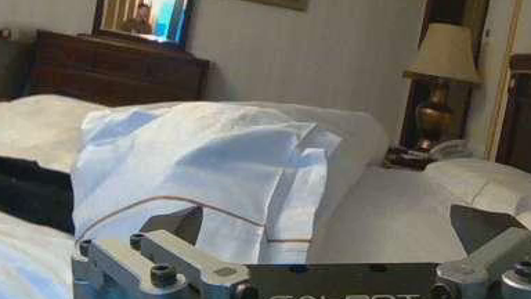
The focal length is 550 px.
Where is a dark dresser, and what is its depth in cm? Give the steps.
Position in the image: (107, 71)
Opposite edges: (34, 61), (204, 85)
Size in pixels = √((204 − 34)² + (85 − 61)²) = 172 px
Actual size ≈ 111.5 cm
Distance = focal length × actual size / size in pixels = 550 × 111.5 / 172 = 356.5 cm
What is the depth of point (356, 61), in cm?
426.4
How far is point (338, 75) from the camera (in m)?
4.256
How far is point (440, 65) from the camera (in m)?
2.872
